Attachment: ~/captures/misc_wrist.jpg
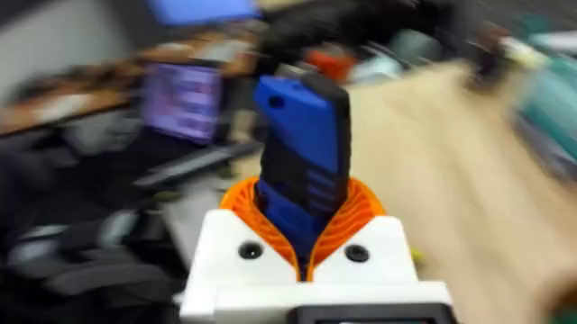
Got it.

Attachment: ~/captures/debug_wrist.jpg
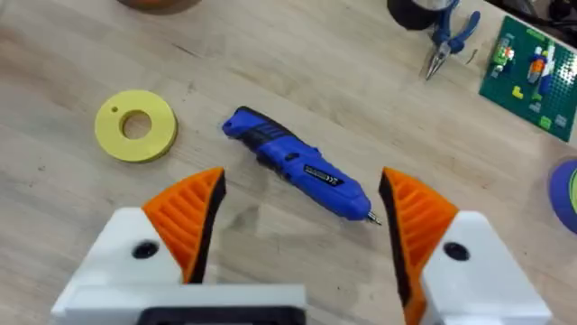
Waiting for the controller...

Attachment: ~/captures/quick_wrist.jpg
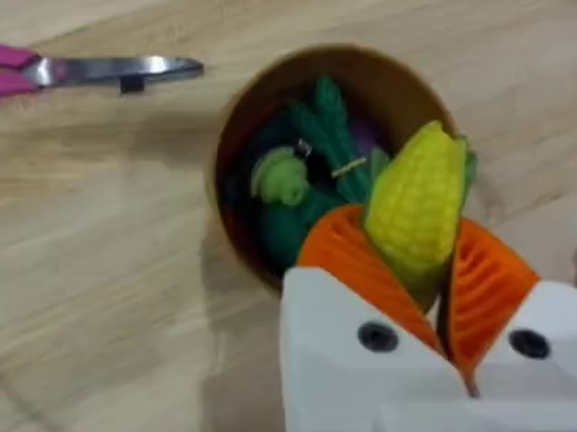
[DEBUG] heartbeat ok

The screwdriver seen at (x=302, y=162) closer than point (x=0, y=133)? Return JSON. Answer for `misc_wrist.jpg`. {"value": true}
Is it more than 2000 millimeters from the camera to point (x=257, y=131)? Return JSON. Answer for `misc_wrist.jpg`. {"value": false}
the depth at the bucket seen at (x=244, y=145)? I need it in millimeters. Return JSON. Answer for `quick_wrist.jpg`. {"value_mm": 327}
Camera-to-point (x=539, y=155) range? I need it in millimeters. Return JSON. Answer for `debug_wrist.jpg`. {"value_mm": 499}
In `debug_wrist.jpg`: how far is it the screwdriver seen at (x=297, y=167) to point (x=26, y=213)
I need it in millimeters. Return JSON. {"value_mm": 306}
